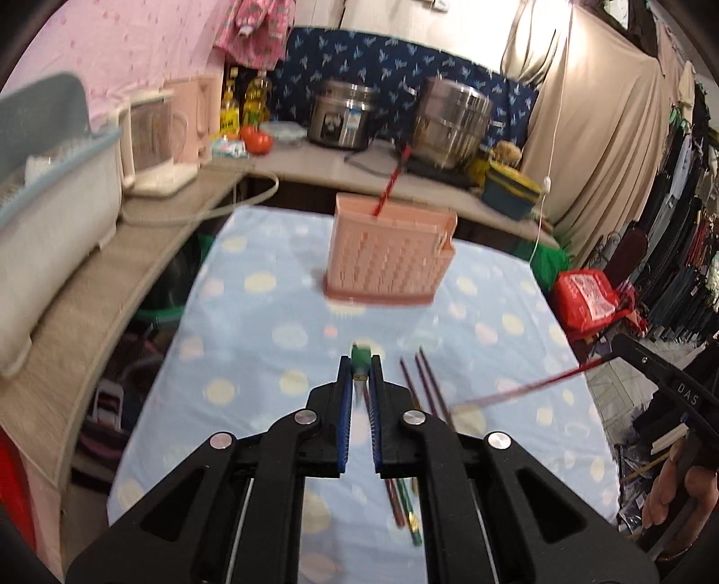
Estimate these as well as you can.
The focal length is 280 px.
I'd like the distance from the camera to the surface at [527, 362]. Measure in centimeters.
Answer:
40.1 cm.
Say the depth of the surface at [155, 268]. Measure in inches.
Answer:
12.1 in.
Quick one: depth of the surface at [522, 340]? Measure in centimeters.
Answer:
44.0 cm.
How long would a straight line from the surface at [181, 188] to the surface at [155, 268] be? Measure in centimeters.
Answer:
26.7 cm.
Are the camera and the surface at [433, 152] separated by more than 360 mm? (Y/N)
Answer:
Y.
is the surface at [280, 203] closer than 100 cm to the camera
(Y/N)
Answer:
Y.
